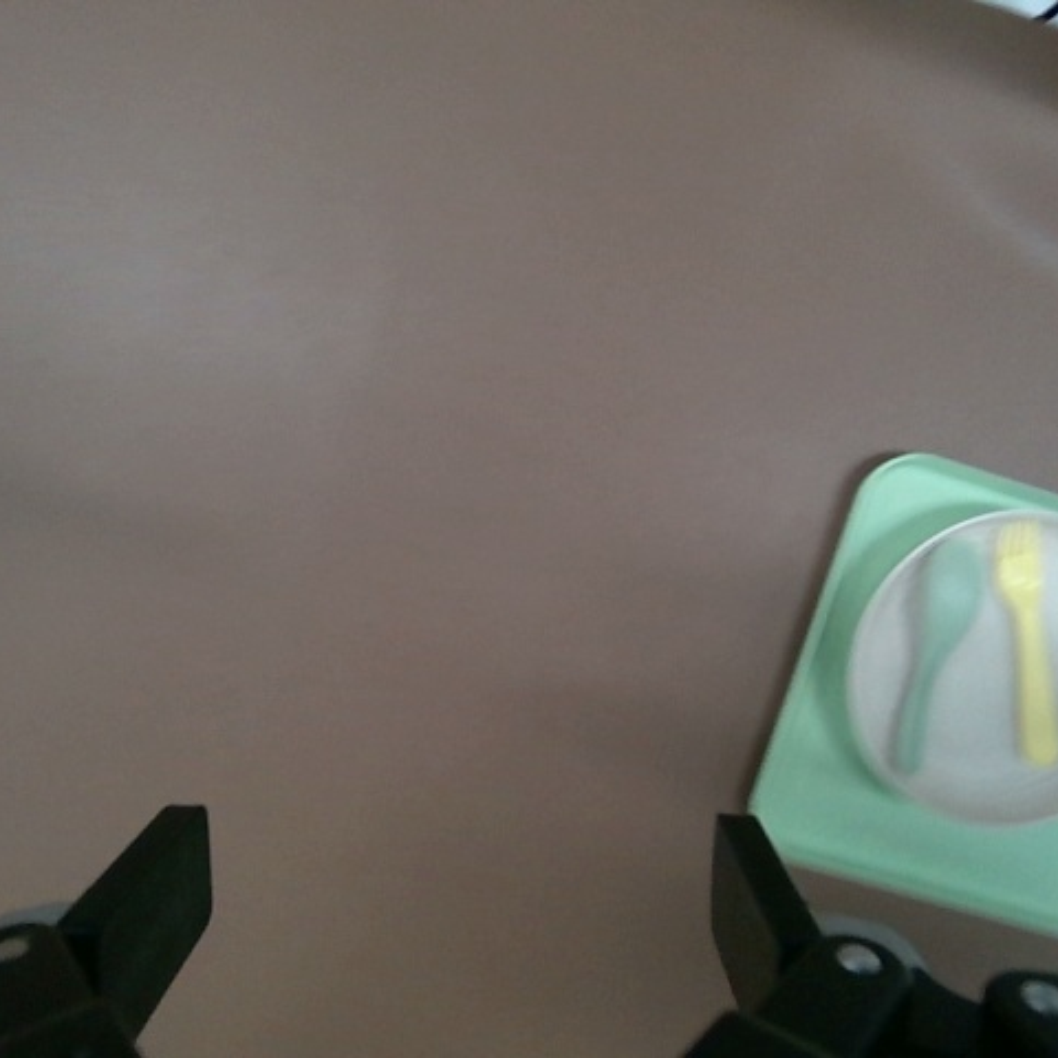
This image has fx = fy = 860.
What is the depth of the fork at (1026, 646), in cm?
53.7
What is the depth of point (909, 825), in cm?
54.3
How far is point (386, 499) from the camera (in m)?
0.52
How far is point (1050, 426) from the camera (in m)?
0.53
